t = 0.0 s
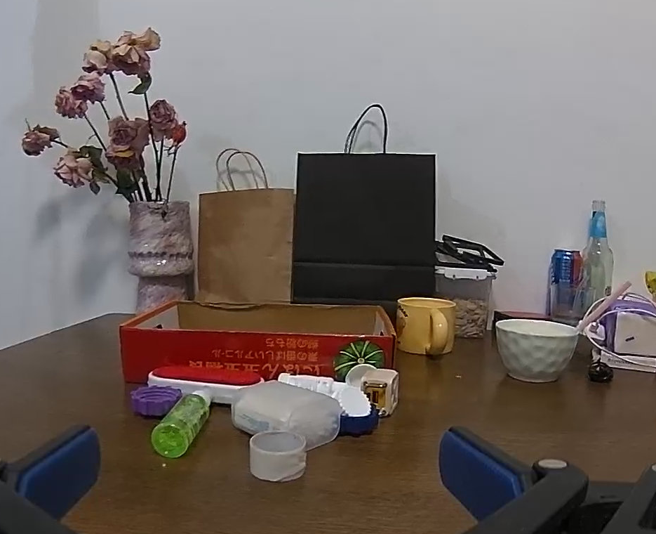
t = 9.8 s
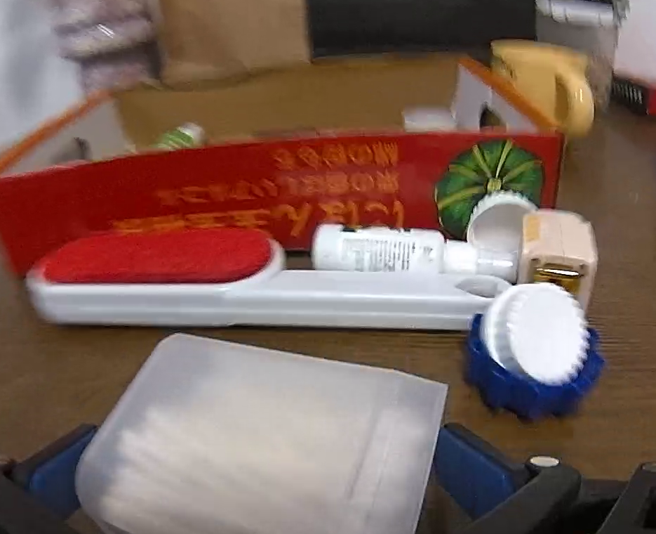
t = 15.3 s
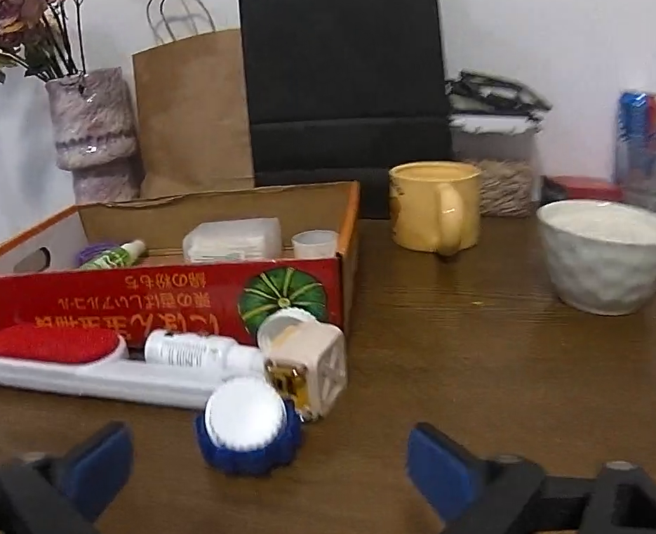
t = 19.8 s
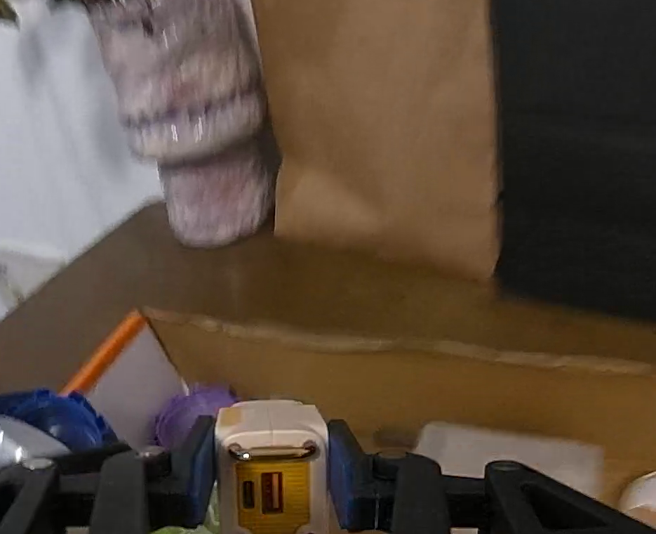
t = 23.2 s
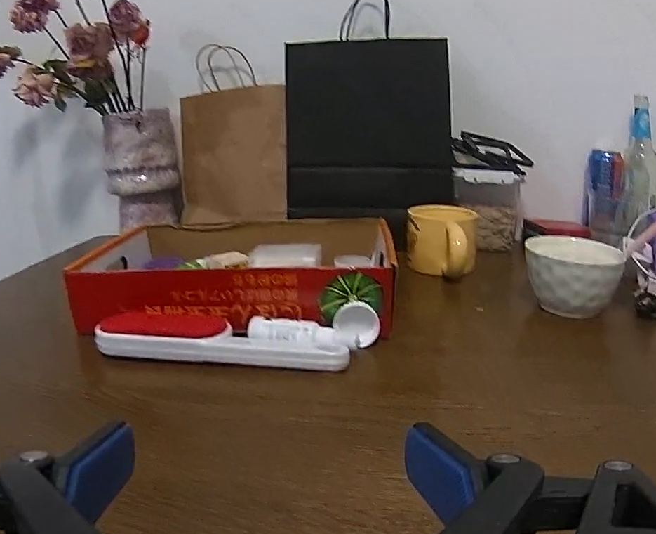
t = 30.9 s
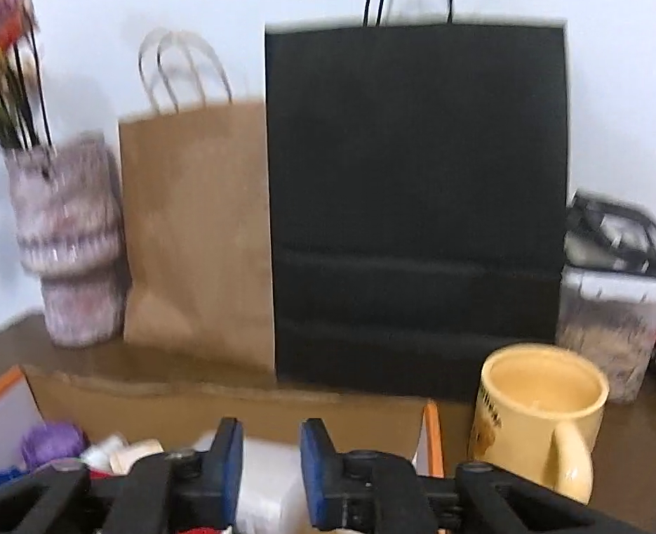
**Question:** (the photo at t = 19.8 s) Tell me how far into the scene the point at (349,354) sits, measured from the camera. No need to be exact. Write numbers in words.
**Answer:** twenty-five centimetres

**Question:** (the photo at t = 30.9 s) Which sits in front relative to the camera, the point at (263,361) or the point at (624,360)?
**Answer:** the point at (624,360)

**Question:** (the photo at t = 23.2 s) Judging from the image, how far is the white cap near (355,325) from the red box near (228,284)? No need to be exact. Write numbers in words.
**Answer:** twelve centimetres

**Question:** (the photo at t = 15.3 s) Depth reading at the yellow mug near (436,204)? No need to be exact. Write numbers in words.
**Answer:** fifty centimetres

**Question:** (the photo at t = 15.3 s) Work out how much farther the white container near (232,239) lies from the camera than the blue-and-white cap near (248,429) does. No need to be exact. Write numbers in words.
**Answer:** twenty-five centimetres

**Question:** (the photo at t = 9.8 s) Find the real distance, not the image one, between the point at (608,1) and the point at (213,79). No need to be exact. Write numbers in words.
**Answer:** forty-five centimetres

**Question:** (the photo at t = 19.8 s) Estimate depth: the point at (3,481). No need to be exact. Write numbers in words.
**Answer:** seven centimetres

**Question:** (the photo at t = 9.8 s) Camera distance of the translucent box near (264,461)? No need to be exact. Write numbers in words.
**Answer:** eleven centimetres

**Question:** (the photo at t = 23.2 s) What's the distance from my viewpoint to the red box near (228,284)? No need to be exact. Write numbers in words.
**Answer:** forty-seven centimetres

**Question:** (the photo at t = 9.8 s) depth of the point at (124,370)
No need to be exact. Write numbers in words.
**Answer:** twenty-one centimetres

